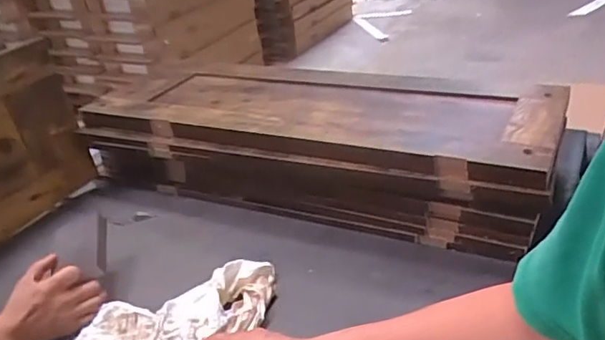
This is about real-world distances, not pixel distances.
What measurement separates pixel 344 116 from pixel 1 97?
1.919 ft

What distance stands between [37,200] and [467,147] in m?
0.77

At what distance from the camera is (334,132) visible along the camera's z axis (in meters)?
0.80

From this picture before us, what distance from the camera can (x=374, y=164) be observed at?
75.0 centimetres

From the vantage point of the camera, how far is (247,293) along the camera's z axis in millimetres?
697

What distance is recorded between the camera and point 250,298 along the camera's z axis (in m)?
0.69

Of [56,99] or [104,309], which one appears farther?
[56,99]

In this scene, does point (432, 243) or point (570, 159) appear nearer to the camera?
point (432, 243)

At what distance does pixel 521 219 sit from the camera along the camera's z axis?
26.72 inches

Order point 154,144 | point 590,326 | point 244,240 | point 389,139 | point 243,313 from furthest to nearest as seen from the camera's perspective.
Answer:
point 154,144, point 244,240, point 389,139, point 243,313, point 590,326

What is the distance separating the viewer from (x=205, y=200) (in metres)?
0.99

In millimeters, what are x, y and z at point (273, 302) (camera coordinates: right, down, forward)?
(-39, 180, 713)

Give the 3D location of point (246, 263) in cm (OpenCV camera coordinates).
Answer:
(-7.9, 13.4, 75.9)

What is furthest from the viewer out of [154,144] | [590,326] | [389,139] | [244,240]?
[154,144]

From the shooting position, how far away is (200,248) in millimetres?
841

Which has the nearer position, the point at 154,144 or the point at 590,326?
the point at 590,326

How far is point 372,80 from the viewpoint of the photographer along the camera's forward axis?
3.138ft

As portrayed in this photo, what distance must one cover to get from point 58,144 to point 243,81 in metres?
0.37

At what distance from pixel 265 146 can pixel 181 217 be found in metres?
0.22

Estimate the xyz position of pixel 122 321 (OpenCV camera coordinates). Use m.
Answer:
(-0.225, 0.191, 0.675)

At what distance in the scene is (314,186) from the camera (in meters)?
0.83

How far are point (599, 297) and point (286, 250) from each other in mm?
576

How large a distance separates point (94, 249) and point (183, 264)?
0.421 ft
